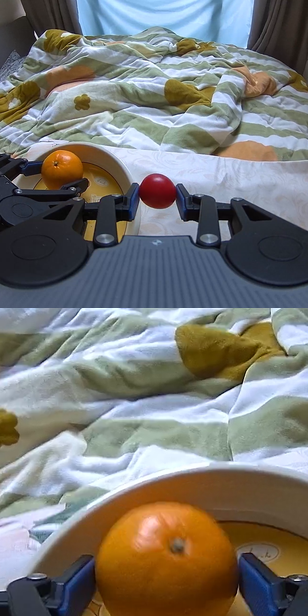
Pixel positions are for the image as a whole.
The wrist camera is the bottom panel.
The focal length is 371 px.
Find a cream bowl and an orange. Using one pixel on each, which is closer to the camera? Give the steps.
Cream bowl: pixel (265, 479), depth ≈ 17.0 cm
Orange: pixel (167, 570), depth ≈ 12.1 cm
Compare the depths: 12.1 < 17.0
Closer to the camera: orange
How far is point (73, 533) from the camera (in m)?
0.164
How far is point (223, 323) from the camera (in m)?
0.643
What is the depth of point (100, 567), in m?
0.130
